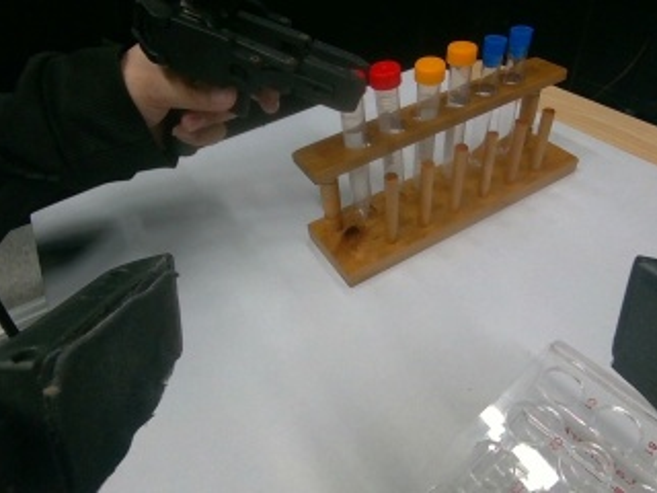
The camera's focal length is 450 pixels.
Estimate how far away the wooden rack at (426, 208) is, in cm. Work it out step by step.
Physical size ≈ 20.9 cm
Opposite edges: (308, 225), (550, 123)
Apparent size = √((550 − 308)² + (225 − 123)²) = 263 px
Distance = focal length × physical size / apparent size = 450 × 20.9 / 263 = 35.8 cm
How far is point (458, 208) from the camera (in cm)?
35.6
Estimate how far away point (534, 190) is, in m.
0.39
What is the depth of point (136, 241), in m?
0.39
